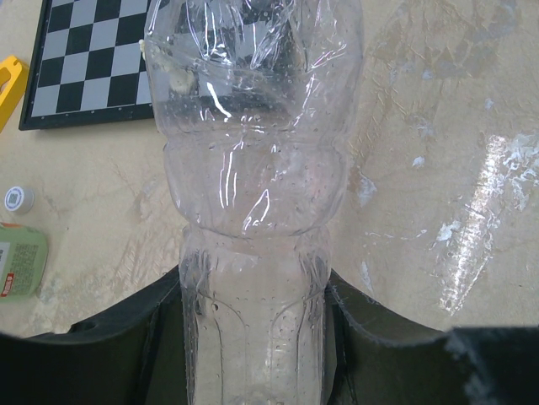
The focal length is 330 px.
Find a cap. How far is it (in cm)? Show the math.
Pixel: (18, 202)
Edges: (5, 197), (33, 203)
Size in pixels = sqrt((33 - 5)**2 + (203 - 197)**2) = 29 px
True size ~ 3.1 cm
Distance = focal length * true size / size in pixels = 330 * 3.1 / 29 = 35.3 cm
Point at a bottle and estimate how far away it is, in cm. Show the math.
Pixel: (23, 245)
Edges: (24, 227), (24, 297)
Size in pixels = 297 - 227 = 70 px
True size ~ 7.2 cm
Distance = focal length * true size / size in pixels = 330 * 7.2 / 70 = 33.9 cm
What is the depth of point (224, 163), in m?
0.076
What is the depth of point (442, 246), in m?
0.249
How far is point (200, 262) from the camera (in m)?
0.086
